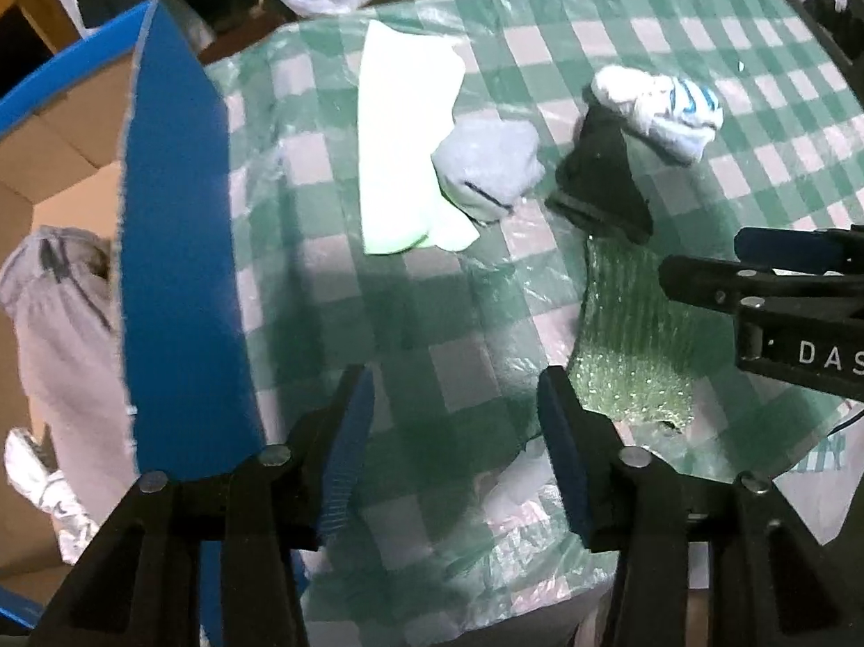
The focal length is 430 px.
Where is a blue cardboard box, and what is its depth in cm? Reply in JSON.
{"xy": [108, 142], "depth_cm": 22.5}
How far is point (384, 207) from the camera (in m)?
0.22
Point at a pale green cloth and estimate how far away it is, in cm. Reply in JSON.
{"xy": [410, 76], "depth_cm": 25.9}
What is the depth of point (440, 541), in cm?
17.3
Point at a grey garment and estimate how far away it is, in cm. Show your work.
Position in the image: (488, 164)
Edges: (453, 129), (525, 192)
Size in the image = sqrt((525 - 453)^2 + (192 - 129)^2) = 96 px
Physical size ≈ 5.0 cm
Distance from the camera = focal length * physical size / size in the image = 430 * 5.0 / 96 = 22.4 cm
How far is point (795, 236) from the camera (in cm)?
14.4
